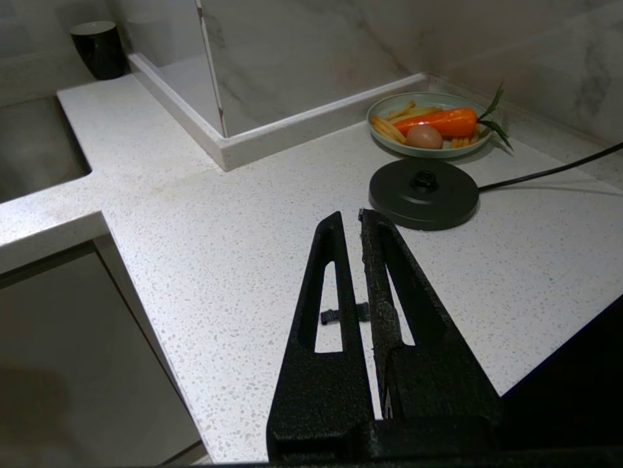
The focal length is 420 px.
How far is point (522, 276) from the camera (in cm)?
45.2
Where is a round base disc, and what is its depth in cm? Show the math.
Location: (423, 190)
Edge pixels: (369, 191), (478, 197)
Size in the image = √((478 − 369)² + (197 − 191)²) = 109 px
Actual size ≈ 13.9 cm
Depth = focal length × actual size ÷ size in the image = 420 × 13.9 ÷ 109 = 53.6 cm
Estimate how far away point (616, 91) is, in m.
0.53
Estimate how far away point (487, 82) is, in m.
0.69
